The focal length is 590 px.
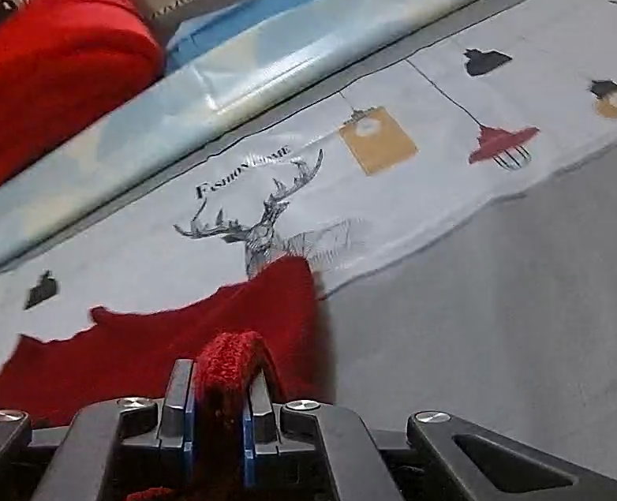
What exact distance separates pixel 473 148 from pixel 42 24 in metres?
0.77

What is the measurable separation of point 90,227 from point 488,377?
57.7cm

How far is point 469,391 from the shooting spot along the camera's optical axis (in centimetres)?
36.9

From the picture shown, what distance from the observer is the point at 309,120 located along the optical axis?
2.334ft

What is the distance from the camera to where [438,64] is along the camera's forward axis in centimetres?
67.7

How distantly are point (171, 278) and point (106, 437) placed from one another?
1.736ft

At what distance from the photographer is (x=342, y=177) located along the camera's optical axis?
1.964ft

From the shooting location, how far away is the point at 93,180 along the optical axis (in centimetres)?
83.2

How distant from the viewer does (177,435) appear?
0.313 feet

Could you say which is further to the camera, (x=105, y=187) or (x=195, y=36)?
(x=195, y=36)

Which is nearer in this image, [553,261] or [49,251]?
[553,261]

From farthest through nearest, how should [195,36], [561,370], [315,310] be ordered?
[195,36], [315,310], [561,370]

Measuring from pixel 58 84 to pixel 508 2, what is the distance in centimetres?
72.3

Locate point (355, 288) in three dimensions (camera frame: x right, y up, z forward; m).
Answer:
(0.038, -0.031, 0.479)

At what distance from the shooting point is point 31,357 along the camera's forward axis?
1.827ft

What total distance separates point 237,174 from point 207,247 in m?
0.12

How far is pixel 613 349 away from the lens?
34.1 centimetres

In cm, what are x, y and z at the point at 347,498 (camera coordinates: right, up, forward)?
(0.6, -3.1, 6.9)

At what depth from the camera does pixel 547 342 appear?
0.37 metres

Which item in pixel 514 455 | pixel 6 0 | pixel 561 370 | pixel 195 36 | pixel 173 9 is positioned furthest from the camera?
pixel 173 9

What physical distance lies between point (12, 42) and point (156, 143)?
1.168 feet

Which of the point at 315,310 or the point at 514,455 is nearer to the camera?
the point at 514,455

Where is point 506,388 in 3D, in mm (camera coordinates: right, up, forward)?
(129, -88, 358)
